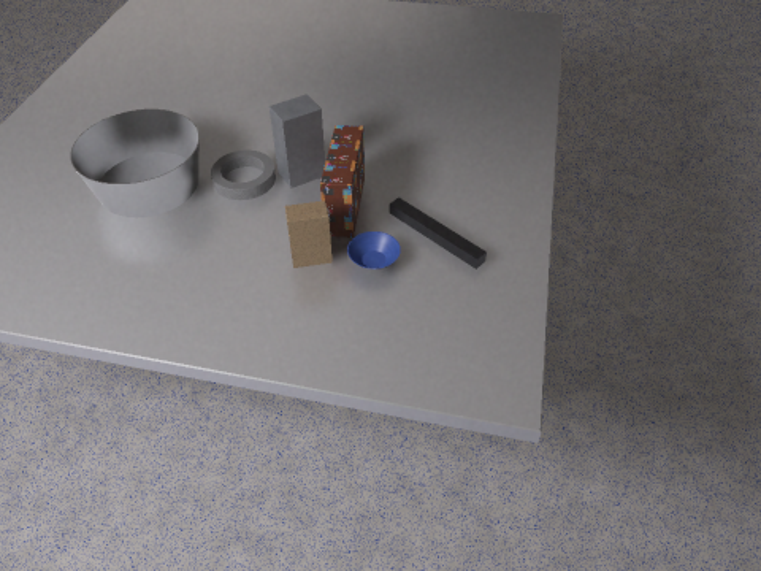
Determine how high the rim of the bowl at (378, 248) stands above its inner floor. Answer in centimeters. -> 2.1
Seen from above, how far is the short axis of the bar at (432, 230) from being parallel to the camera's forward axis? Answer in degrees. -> 45
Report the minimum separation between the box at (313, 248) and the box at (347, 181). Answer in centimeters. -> 2.4
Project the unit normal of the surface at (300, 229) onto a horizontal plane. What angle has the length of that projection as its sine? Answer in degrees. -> 89
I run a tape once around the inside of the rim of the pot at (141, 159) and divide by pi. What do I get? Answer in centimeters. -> 20.7
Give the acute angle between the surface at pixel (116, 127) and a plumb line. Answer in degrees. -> 12
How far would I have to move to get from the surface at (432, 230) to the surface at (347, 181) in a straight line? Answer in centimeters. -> 15.7
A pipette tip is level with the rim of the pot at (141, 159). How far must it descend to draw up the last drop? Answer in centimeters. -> 8.0
